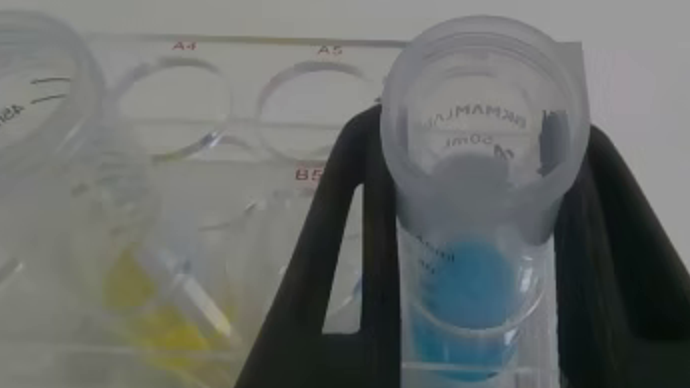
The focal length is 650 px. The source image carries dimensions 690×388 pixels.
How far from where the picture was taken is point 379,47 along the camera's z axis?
0.26 m

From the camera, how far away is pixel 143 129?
0.25 m

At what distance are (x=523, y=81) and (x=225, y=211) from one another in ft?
0.45

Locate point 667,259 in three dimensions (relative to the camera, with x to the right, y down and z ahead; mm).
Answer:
(45, 9, 86)

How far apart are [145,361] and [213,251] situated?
0.04m

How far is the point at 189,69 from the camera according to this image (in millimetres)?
262

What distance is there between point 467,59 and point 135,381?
0.14 meters

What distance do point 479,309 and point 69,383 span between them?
0.443 feet

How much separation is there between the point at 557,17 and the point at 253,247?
0.502ft

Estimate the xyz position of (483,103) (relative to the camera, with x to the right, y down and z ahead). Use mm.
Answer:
(25, -16, 114)

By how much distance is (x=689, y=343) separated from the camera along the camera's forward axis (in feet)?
0.25

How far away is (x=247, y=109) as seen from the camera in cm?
24.7

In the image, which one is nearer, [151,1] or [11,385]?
[11,385]

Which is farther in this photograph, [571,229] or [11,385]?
[11,385]

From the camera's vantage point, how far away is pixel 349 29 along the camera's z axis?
265 mm

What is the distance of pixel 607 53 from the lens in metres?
0.24

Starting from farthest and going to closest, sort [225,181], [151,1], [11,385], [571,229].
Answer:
[151,1]
[225,181]
[11,385]
[571,229]

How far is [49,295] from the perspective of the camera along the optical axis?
0.701 ft

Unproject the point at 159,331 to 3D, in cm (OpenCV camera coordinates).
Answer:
(-5.4, 4.0, 20.2)

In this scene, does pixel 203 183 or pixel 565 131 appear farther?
pixel 203 183

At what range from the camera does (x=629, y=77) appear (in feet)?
0.78

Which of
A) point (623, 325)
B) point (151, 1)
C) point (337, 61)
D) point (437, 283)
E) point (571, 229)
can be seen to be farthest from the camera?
point (151, 1)
